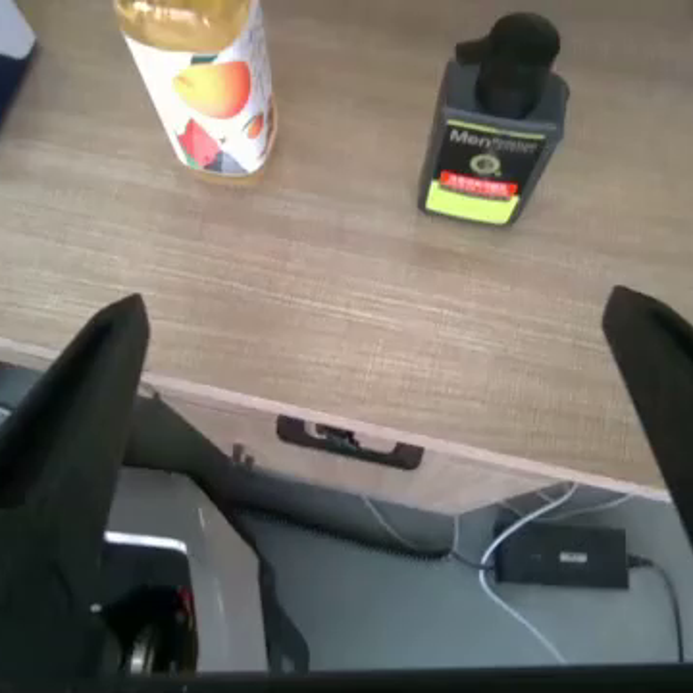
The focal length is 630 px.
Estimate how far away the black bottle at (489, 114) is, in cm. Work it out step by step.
Actual span ≈ 6.2 cm
Edge pixels: (437, 104), (562, 130)
Span in the image = √((562 - 437)² + (130 - 104)²) = 128 px
Distance = focal length × actual span / span in the image = 630 × 6.2 / 128 = 30.5 cm
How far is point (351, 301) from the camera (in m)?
0.39
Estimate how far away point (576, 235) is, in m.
0.40
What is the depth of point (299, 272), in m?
0.40
